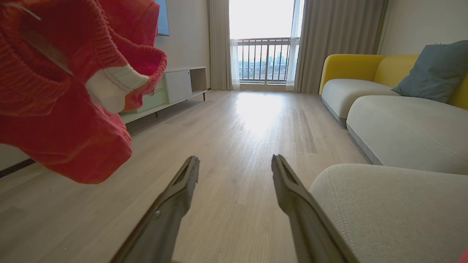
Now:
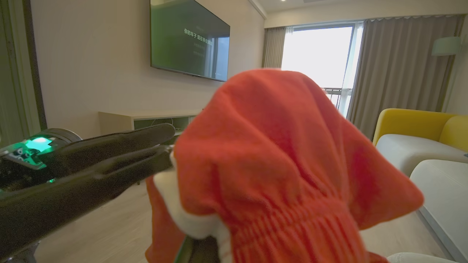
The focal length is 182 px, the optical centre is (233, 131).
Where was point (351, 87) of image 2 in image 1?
[299, 35]
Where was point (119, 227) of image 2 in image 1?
[80, 204]
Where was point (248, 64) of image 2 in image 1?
[195, 18]
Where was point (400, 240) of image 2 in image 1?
[339, 163]
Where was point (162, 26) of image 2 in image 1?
out of view
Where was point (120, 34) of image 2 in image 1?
out of view
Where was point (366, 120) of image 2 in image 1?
[314, 69]
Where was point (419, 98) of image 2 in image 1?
[358, 43]
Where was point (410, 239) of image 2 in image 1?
[347, 161]
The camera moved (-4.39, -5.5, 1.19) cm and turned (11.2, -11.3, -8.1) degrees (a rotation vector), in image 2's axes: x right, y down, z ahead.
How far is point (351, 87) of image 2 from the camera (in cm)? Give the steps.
Match in image 1: (299, 35)
Lens distortion: small
With the camera's turn undone = (299, 35) rotated by (-11.2, 11.3, 8.1) degrees = (347, 82)
Parallax in y = 82 − 87 = -5 px, too small to triangulate
Depth ≈ 313.1 cm
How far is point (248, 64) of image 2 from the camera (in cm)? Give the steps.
Match in image 1: (195, 18)
Lens distortion: small
With the camera's turn undone = (195, 18) rotated by (-11.2, 11.3, 8.1) degrees = (245, 62)
Parallax in x = 245 − 248 = -3 px, too small to triangulate
Depth ≈ 315.3 cm
